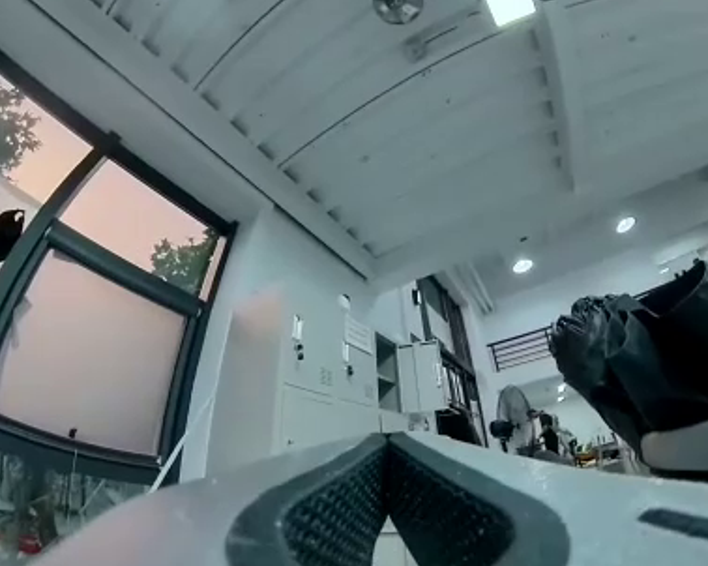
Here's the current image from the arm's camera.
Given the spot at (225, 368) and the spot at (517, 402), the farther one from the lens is the spot at (517, 402).
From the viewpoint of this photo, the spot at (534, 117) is 1.5 m away.
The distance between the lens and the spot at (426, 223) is 2.3 m.
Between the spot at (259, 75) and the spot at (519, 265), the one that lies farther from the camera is the spot at (519, 265).
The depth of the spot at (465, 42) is 1.2 m.
